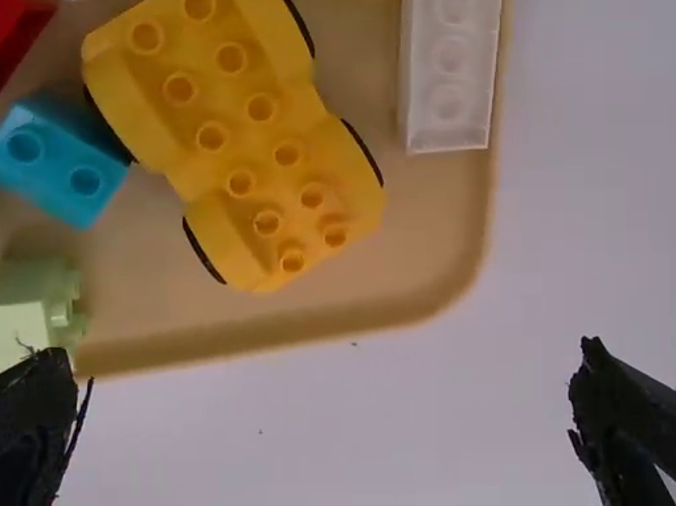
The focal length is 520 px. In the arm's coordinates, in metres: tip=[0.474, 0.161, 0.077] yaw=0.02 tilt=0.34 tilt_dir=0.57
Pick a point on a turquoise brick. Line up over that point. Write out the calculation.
Turquoise brick: pixel (56, 157)
Spot straight below the gripper: (258, 249)
Gap right in the picture ≈ -0.052 m
Gap up in the picture ≈ 0.033 m
Picture right, in the arm's axes = (cos(yaw), sin(yaw)) = (cos(0.02), sin(0.02)) = (1.000, 0.020)
Picture up, in the arm's axes = (-sin(yaw), cos(yaw)) = (-0.020, 1.000)
Move = gap right × picture right + gap up × picture up = -0.052 × (1.000, 0.020) + 0.033 × (-0.020, 1.000) = (-0.053, 0.032) m
New position = tip + move = (0.474, 0.161) + (-0.053, 0.032) = (0.421, 0.193) m
Distance to move = √((-0.053)² + 0.032²) = 0.062 m
Already lined up (within 0.02 m)? 0.062 ≥ 0.02, so no
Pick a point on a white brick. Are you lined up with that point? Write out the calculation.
White brick: pixel (451, 52)
Spot straight below the gripper: (258, 249)
Gap right in the picture ≈ 0.070 m
Gap up in the picture ≈ 0.058 m
Picture right, in the arm's axes = (cos(yaw), sin(yaw)) = (cos(0.02), sin(0.02)) = (1.000, 0.020)
Picture up, in the arm's axes = (-sin(yaw), cos(yaw)) = (-0.020, 1.000)
Move = gap right × picture right + gap up × picture up = 0.070 × (1.000, 0.020) + 0.058 × (-0.020, 1.000) = (0.069, 0.059) m
New position = tip + move = (0.474, 0.161) + (0.069, 0.059) = (0.543, 0.220) m
Distance to move = √(0.069² + 0.059²) = 0.091 m
Lined up (within 0.02 m)? 0.091 ≥ 0.02, so no
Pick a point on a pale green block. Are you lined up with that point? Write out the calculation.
Pale green block: pixel (25, 312)
Spot straight below the gripper: (258, 249)
Gap right in the picture ≈ -0.066 m
Gap up in the picture ≈ -0.010 m
Picture right, in the arm's axes = (cos(yaw), sin(yaw)) = (cos(0.02), sin(0.02)) = (1.000, 0.020)
Picture up, in the arm's axes = (-sin(yaw), cos(yaw)) = (-0.020, 1.000)
Move = gap right × picture right + gap up × picture up = -0.066 × (1.000, 0.020) + (-0.010) × (-0.020, 1.000) = (-0.066, -0.011) m
New position = tip + move = (0.474, 0.161) + (-0.066, -0.011) = (0.408, 0.150) m
Distance to move = √((-0.066)² + (-0.011)²) = 0.067 m
Lined up (within 0.02 m)? 0.067 ≥ 0.02, so no
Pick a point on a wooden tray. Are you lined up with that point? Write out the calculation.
Wooden tray: pixel (422, 249)
Spot straight below the gripper: (258, 249)
Gap right in the picture ≈ 0.070 m
Gap up in the picture ≈ -0.018 m
Picture right, in the arm's axes = (cos(yaw), sin(yaw)) = (cos(0.02), sin(0.02)) = (1.000, 0.020)
Picture up, in the arm's axes = (-sin(yaw), cos(yaw)) = (-0.020, 1.000)
Move = gap right × picture right + gap up × picture up = 0.070 × (1.000, 0.020) + (-0.018) × (-0.020, 1.000) = (0.070, -0.017) m
New position = tip + move = (0.474, 0.161) + (0.070, -0.017) = (0.544, 0.144) m
Distance to move = √(0.070² + (-0.017)²) = 0.072 m
Lined up (within 0.02 m)? 0.072 ≥ 0.02, so no
